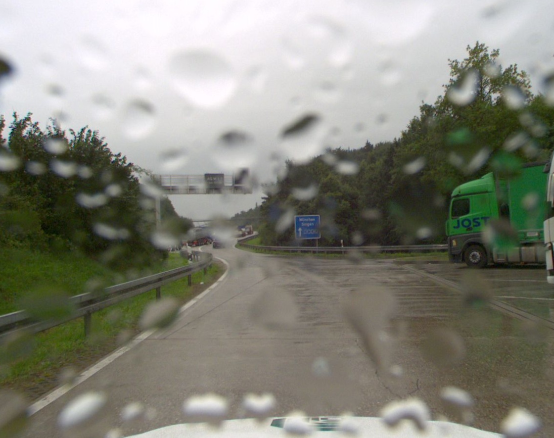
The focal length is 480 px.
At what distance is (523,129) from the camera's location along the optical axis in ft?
75.5

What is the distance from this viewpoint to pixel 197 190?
43.9 meters

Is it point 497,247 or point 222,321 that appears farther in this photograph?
point 497,247

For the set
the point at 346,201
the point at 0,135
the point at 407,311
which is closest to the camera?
the point at 407,311

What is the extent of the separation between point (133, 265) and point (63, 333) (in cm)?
1326

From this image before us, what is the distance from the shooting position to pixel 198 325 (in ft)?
27.0

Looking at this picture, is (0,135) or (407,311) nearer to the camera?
(407,311)

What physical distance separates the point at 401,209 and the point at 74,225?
4212cm

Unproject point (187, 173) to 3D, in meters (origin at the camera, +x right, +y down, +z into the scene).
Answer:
(-7.79, -3.96, 43.63)

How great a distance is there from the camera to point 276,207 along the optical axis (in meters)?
63.2

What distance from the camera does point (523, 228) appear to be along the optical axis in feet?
58.4

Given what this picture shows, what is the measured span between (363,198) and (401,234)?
11906mm

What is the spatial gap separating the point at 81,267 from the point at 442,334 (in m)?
12.1

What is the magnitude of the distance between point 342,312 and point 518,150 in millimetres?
20170

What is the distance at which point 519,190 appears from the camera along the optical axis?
58.8 ft

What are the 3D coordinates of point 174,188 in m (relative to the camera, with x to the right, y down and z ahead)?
(-8.95, -2.59, 43.59)

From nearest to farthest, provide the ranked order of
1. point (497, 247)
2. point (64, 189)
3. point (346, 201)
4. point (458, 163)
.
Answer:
1. point (64, 189)
2. point (497, 247)
3. point (458, 163)
4. point (346, 201)

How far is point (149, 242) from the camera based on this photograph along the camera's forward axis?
82.1 feet

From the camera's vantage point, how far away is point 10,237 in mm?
14271

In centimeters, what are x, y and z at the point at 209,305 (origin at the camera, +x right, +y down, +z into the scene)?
(-147, 192, 1084)

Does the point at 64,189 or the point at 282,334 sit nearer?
the point at 282,334

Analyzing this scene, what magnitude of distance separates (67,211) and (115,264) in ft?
13.2

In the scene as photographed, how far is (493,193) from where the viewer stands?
61.8ft
